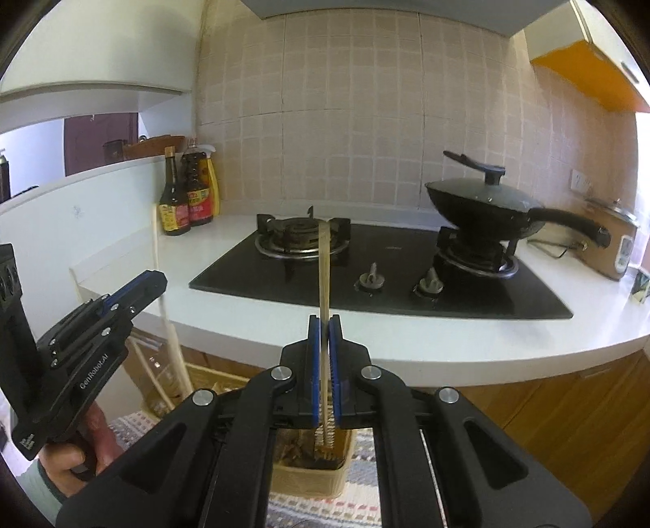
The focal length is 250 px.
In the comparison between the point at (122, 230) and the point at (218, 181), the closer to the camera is the point at (122, 230).
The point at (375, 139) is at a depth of 27.1 inches.
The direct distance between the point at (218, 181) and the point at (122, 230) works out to 16.0 inches.
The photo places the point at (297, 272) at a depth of 17.5 inches.
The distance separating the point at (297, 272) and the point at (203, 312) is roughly 7.1 inches.
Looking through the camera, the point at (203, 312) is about 13.2 inches away.
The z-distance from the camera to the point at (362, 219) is 31.1 inches.
